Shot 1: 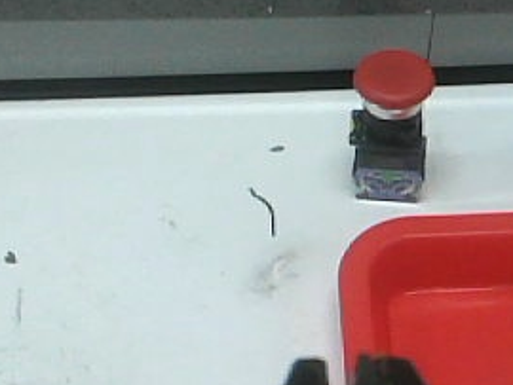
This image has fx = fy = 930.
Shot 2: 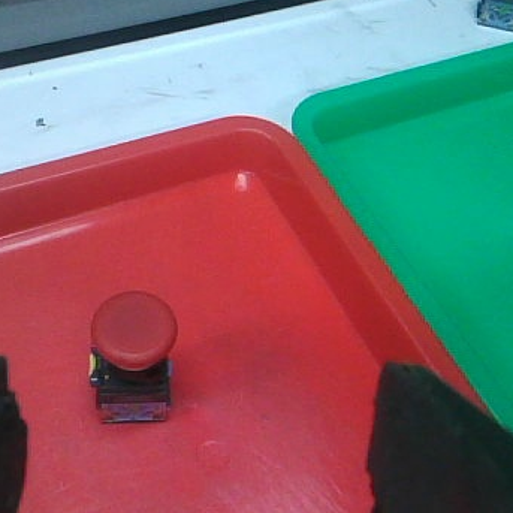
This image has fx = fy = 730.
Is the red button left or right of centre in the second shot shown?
left
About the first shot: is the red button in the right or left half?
right
